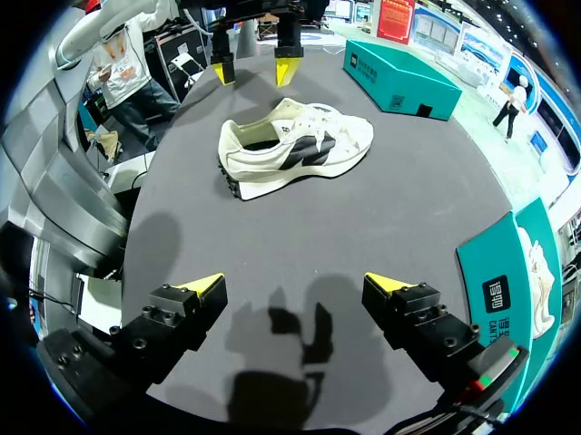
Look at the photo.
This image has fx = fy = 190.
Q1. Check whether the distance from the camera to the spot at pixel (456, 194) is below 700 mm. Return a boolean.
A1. true

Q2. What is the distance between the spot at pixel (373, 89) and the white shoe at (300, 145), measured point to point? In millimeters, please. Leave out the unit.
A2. 397

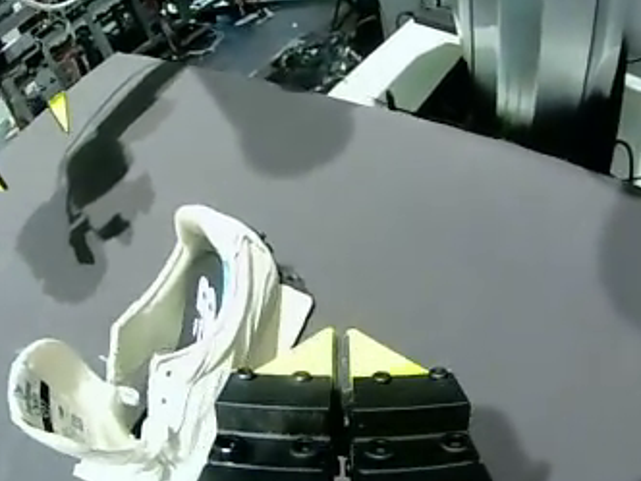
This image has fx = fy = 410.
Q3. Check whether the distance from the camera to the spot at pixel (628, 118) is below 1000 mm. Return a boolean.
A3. true

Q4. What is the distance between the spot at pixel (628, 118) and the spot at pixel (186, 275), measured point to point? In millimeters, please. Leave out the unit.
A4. 824

